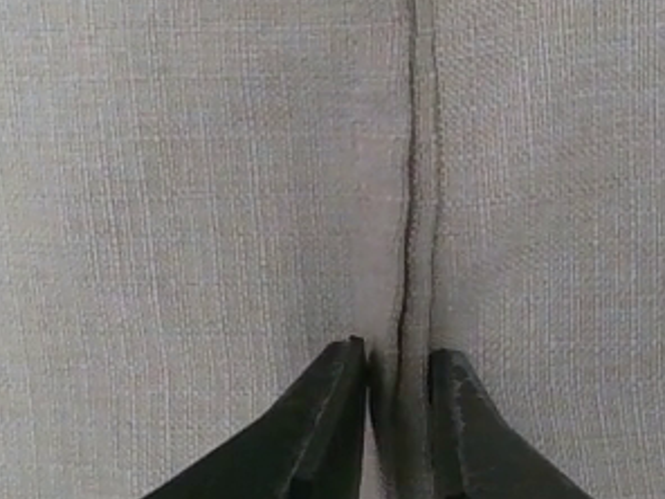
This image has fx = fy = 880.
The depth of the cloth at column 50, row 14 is 15.3 cm.
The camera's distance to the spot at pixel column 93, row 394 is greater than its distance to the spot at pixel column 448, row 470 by 7.3 cm.
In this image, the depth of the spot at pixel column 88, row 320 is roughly 16.4 cm.
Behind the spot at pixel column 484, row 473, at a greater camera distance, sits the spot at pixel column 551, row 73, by 5.0 cm.
